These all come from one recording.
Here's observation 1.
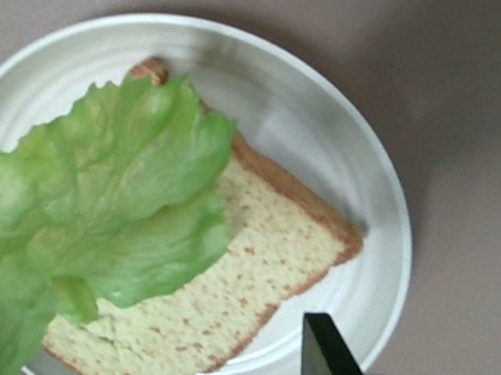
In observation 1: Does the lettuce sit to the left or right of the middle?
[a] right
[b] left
b
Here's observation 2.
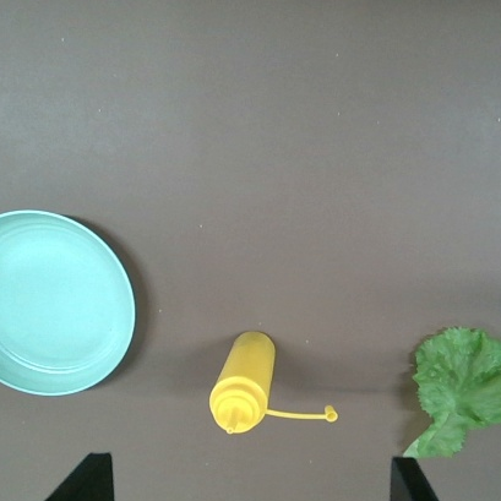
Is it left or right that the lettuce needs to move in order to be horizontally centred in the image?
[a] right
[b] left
b
